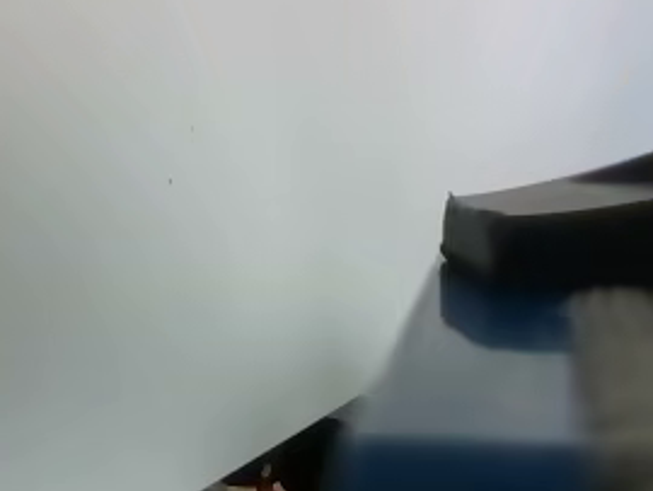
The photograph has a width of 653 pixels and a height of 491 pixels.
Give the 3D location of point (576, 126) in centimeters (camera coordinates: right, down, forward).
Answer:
(12.0, -5.6, 74.0)

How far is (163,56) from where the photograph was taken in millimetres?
440

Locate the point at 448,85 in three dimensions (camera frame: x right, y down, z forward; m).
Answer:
(0.049, -0.064, 0.611)

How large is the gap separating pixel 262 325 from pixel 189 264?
0.053 meters

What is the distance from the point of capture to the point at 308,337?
1.753ft

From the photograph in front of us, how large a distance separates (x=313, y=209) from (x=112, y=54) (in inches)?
5.08

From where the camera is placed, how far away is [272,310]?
1.673 feet

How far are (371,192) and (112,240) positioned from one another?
0.159m

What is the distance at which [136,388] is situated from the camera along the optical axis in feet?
1.460

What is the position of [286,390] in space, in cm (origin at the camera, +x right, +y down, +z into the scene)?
(-1.4, 5.2, 52.5)

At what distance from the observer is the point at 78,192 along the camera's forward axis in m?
0.411

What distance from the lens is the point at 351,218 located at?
1.814 ft

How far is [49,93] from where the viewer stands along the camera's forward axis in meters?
0.396

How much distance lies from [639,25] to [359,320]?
1.010ft

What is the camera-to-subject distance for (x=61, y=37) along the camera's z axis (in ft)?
1.307

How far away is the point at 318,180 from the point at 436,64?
3.79 inches

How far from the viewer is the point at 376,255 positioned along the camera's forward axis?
574 millimetres
